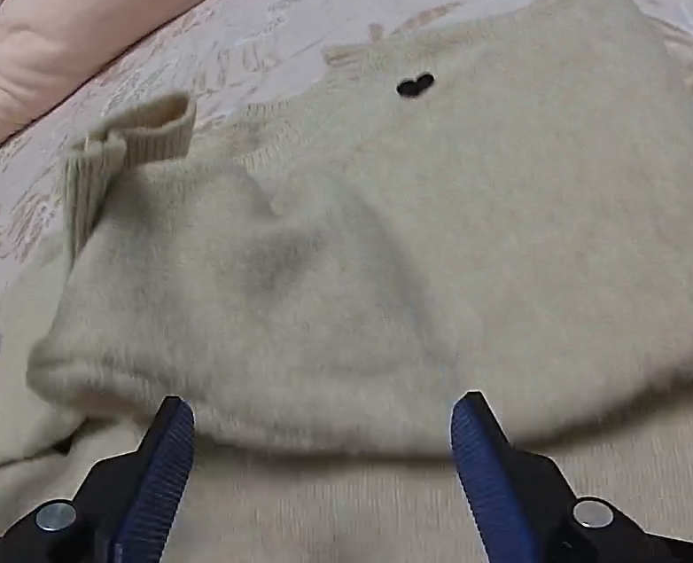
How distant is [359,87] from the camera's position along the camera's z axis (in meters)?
0.303

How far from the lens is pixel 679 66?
0.661ft

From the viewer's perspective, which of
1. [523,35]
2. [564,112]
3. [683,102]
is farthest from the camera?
[523,35]

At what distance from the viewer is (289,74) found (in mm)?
371

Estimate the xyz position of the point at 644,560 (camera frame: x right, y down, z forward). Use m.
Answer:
(0.044, 0.040, 0.064)

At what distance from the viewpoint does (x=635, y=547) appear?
6.7 centimetres

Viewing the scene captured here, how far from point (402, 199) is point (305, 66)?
0.187 metres

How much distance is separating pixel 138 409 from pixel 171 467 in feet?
0.257

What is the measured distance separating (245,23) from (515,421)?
18.41 inches

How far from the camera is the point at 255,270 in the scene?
189mm

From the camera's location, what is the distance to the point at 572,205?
0.588 ft

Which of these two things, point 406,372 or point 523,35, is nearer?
point 406,372

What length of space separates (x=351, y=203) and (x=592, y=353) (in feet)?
0.360

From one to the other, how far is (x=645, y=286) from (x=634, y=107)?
7.7 centimetres

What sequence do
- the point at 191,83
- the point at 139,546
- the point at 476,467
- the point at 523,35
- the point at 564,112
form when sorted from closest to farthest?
the point at 139,546, the point at 476,467, the point at 564,112, the point at 523,35, the point at 191,83

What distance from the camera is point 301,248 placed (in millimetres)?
195

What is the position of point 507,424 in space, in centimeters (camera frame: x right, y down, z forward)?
(4.6, 4.1, 14.9)

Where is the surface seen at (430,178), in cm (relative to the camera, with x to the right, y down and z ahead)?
(3.6, -4.3, 22.9)

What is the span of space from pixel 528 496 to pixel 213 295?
130 millimetres

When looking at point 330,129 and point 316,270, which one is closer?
point 316,270

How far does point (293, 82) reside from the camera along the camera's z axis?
360 mm

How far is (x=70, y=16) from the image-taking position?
63.3 centimetres

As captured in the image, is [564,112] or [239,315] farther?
[564,112]
